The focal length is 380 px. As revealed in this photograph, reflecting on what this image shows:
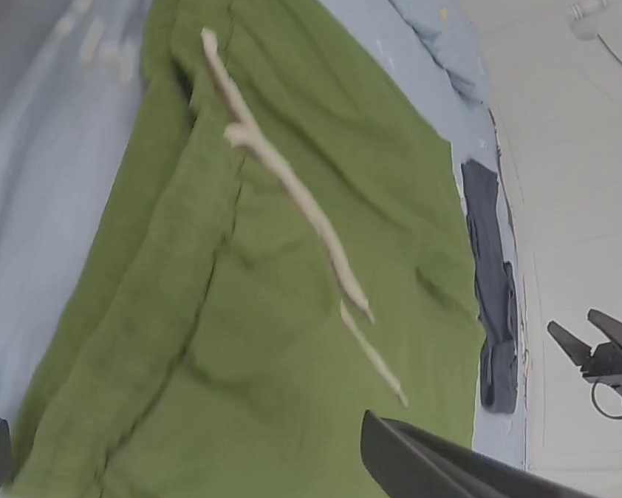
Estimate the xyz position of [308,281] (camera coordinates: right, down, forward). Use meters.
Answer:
(-0.001, 0.016, 0.192)

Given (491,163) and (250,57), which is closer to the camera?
(250,57)

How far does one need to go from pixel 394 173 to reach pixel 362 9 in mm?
330

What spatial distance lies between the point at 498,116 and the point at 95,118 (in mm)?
1331

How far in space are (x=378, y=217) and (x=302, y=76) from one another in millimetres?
110

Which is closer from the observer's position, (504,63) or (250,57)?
(250,57)

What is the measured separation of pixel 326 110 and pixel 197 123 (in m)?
0.10

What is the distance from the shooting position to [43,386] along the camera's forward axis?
10.4cm

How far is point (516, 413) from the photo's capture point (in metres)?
0.76

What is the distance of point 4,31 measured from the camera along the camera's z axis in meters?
0.11

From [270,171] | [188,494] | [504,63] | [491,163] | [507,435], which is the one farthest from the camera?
[504,63]

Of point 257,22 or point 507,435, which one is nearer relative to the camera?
point 257,22

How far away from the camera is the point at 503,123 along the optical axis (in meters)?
1.19

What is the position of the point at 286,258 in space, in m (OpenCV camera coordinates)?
(-0.011, 0.004, 0.180)

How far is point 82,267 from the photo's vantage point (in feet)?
0.41

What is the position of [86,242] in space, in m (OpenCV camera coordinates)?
(-0.085, -0.002, 0.129)

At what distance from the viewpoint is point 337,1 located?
1.352ft

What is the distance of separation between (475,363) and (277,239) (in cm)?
41.9

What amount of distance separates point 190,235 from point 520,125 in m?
1.29

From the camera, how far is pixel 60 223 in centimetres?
12.1

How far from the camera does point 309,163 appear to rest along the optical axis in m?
0.22

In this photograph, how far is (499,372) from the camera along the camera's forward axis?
581mm

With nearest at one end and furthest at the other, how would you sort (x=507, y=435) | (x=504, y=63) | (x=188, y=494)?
1. (x=188, y=494)
2. (x=507, y=435)
3. (x=504, y=63)
